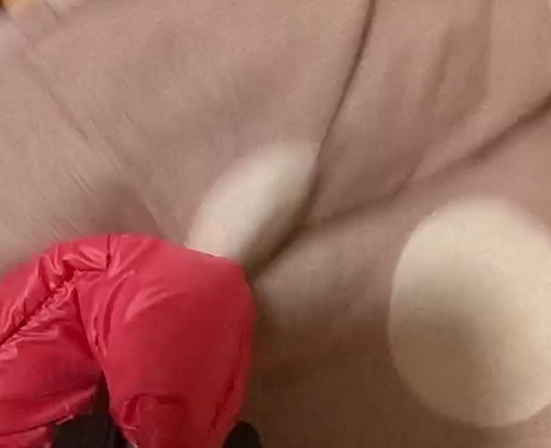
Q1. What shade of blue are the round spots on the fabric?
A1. They aren't blue; they're cream.

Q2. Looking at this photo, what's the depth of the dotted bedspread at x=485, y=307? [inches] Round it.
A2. 5 inches

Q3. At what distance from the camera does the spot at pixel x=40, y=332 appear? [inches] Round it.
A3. 4 inches

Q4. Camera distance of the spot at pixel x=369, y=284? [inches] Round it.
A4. 6 inches

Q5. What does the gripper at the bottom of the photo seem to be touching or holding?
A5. Shiny, puffy red material

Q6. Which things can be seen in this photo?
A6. Spotted fabric, a puffy item, dark gripper tips

